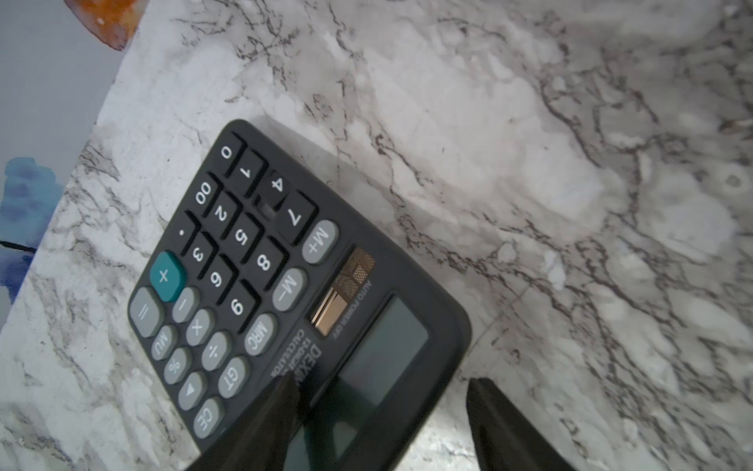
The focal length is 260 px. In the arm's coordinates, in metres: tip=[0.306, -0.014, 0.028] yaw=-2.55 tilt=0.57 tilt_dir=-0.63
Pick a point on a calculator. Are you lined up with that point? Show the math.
Calculator: at (275, 288)
Going straight down, the gripper lands at: (380, 389)
Gap right in the picture ≈ -0.039 m
Gap up in the picture ≈ 0.033 m
Picture right, in the arm's axes = (cos(yaw), sin(yaw)) = (cos(-2.55), sin(-2.55)) = (-0.830, -0.558)
Picture up, in the arm's axes = (-sin(yaw), cos(yaw)) = (0.558, -0.830)
Move = gap right × picture right + gap up × picture up = -0.039 × (-0.830, -0.558) + 0.033 × (0.558, -0.830) = (0.051, -0.006) m
New position = tip + move = (0.306, -0.014) + (0.051, -0.006) = (0.357, -0.020) m
Length of the move = √(0.051² + (-0.006)²) = 0.051 m
Lined up (within 0.02 m)? 0.051 ≥ 0.02, so no
